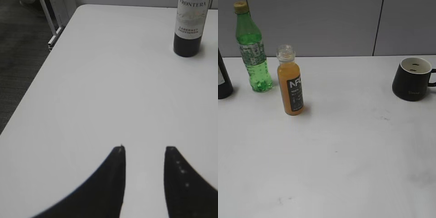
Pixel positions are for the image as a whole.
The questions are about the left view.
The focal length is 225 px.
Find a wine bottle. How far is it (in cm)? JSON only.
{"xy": [190, 27], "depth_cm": 45.2}
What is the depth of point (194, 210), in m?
0.07
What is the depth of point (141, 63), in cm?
51.7
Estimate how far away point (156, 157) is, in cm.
36.6
